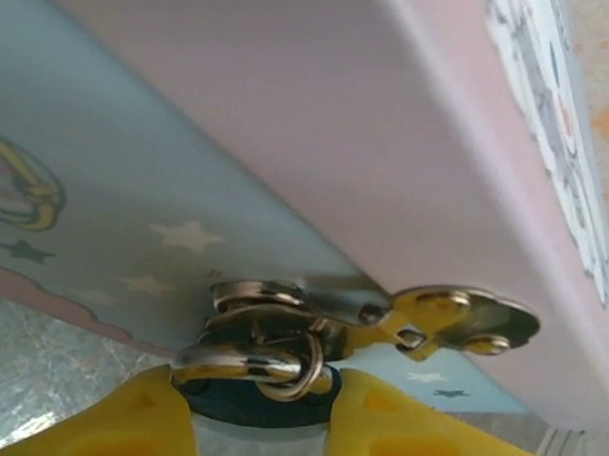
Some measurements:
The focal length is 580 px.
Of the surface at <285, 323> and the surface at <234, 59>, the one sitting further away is the surface at <285, 323>.
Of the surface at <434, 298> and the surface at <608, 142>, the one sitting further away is the surface at <608, 142>.
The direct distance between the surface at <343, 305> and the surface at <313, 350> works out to 0.7 centimeters.
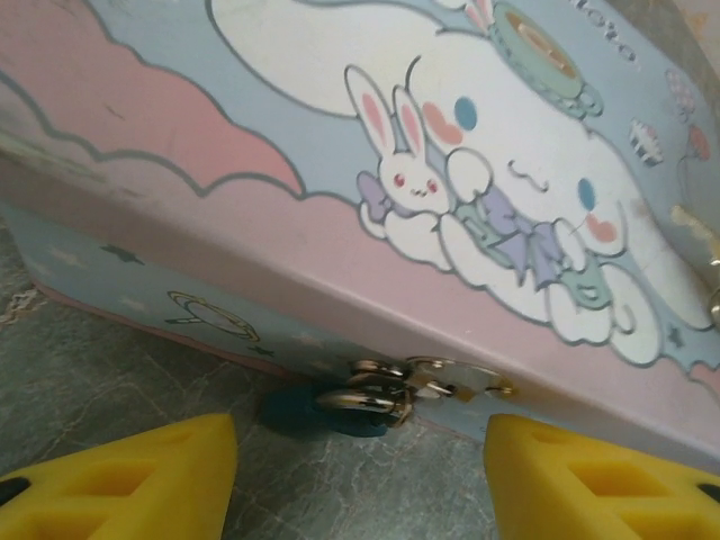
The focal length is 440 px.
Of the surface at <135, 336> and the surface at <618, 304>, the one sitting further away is the surface at <135, 336>.
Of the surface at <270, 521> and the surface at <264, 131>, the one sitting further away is the surface at <270, 521>.
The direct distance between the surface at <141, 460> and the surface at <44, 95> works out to 5.5 centimeters.
